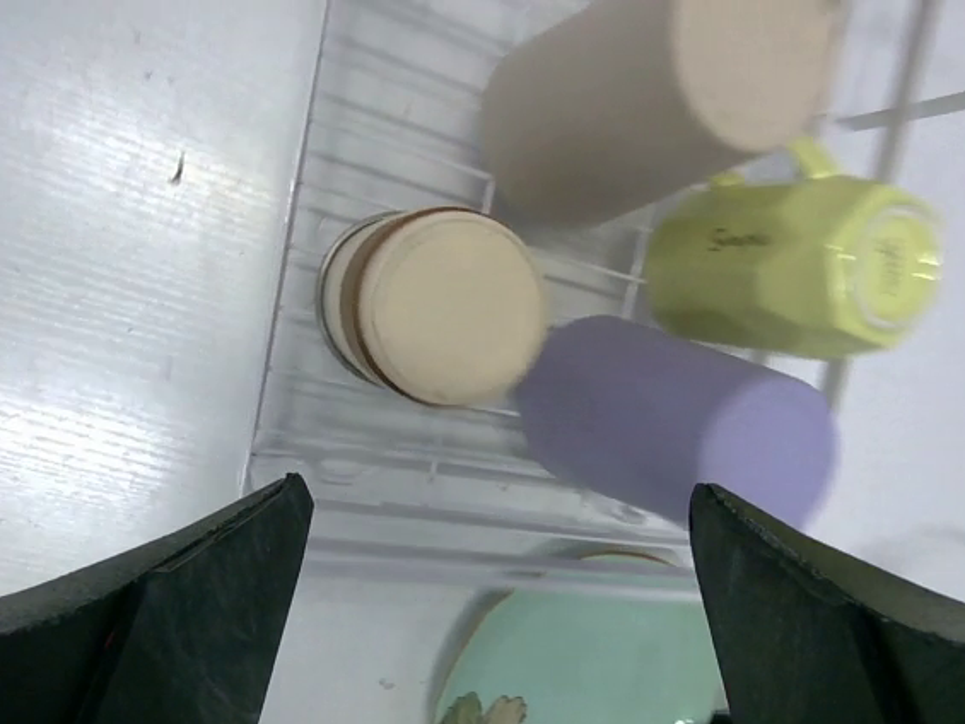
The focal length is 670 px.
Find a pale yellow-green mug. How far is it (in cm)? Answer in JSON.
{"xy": [791, 256], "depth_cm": 25.5}
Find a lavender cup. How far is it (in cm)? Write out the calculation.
Position in the image: (672, 419)
Opposite edges: (647, 509), (704, 346)
Size in pixels = √((704 − 647)² + (509 − 346)²) = 173 px
Physical size ≈ 6.5 cm
Depth = focal length × physical size ÷ size in pixels = 670 × 6.5 ÷ 173 = 25.2 cm
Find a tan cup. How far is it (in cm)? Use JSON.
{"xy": [646, 94], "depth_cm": 20.1}
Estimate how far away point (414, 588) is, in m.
0.373
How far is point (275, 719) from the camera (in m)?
0.355
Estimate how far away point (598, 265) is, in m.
0.381
